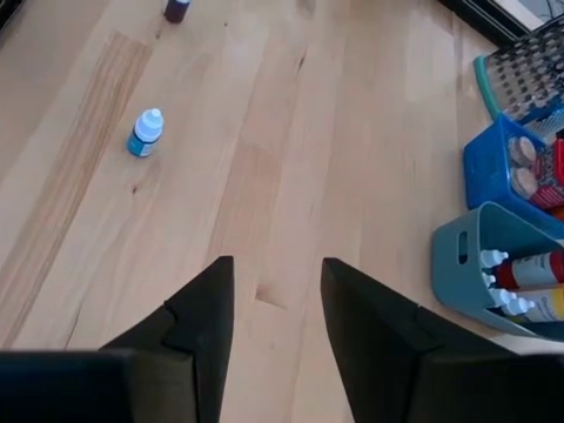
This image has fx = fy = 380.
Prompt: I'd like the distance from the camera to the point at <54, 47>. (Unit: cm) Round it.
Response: ~27 cm

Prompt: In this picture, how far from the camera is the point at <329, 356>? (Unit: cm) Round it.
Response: ~31 cm

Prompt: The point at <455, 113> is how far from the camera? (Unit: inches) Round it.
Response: ~21 in

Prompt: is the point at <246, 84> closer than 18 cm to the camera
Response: no

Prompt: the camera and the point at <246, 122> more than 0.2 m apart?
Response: yes

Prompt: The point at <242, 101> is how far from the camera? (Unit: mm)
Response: ~344 mm

